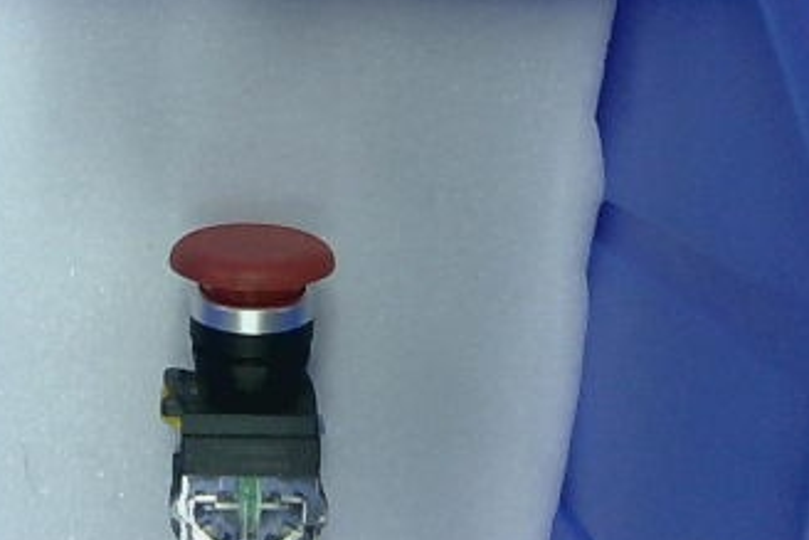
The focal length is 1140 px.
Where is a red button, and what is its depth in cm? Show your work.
Position in the image: (250, 265)
Edges: (173, 266), (334, 266)
Apparent span = 334 - 173 = 161 px
Real span ≈ 3.6 cm
Depth = focal length * real span / apparent span = 1140 * 3.6 / 161 = 25.5 cm
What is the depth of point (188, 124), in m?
0.281
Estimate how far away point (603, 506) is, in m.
0.274
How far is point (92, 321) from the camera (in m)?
0.289
